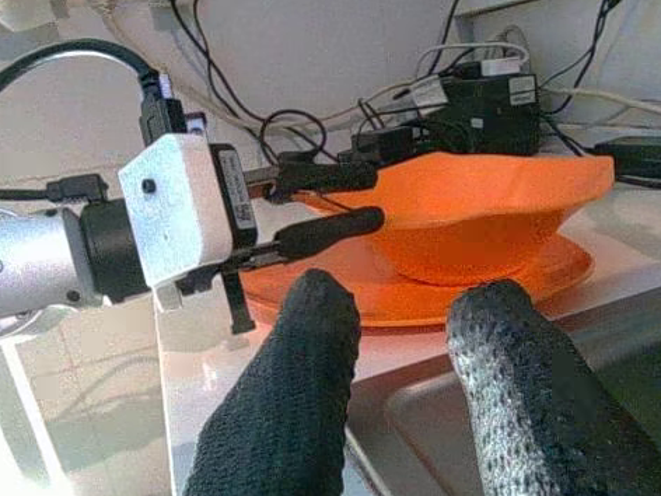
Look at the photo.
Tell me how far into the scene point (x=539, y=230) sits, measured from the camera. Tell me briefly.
About 297 millimetres.

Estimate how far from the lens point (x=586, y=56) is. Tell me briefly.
That's 662 millimetres.

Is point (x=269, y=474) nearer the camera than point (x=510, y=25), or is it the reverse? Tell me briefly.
Point (x=269, y=474) is closest.

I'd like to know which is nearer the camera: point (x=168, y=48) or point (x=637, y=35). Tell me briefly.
Point (x=637, y=35) is closest.

